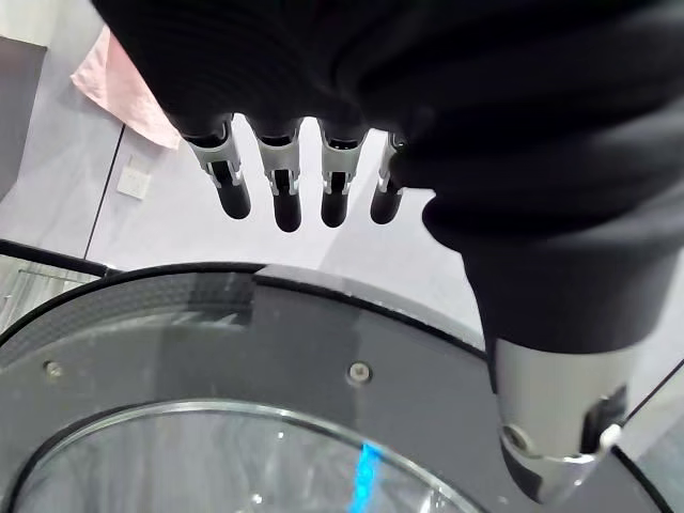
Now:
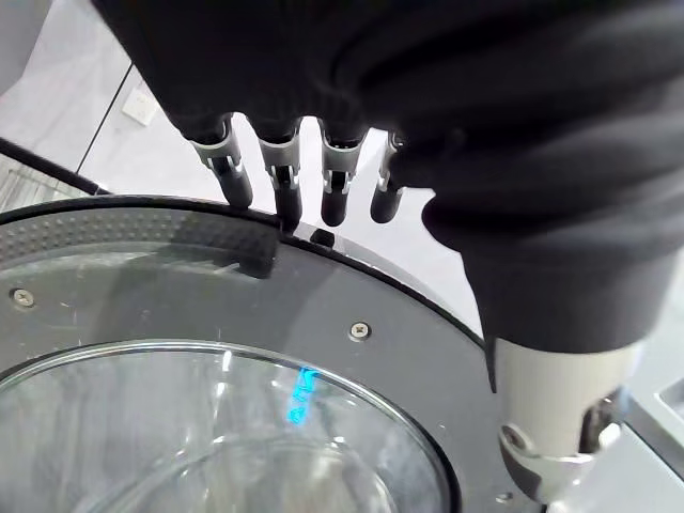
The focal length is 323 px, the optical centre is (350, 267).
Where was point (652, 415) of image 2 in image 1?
out of view
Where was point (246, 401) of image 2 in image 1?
out of view
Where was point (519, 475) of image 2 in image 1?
on the gripper
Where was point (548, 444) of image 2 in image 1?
on the gripper
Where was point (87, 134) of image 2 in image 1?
[87, 220]
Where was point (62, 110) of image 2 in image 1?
[60, 203]
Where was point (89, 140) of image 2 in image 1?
[91, 226]
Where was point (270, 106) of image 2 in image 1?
on the gripper
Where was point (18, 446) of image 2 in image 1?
out of view
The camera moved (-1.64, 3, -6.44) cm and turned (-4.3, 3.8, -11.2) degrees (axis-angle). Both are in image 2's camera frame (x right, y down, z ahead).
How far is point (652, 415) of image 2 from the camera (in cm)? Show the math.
Same point in image 1: out of view, so can't triangulate
Depth by eye ≈ 23.0 cm
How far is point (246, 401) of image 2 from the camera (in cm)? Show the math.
Same point in image 1: out of view, so can't triangulate
Depth by eye ≈ 16.0 cm
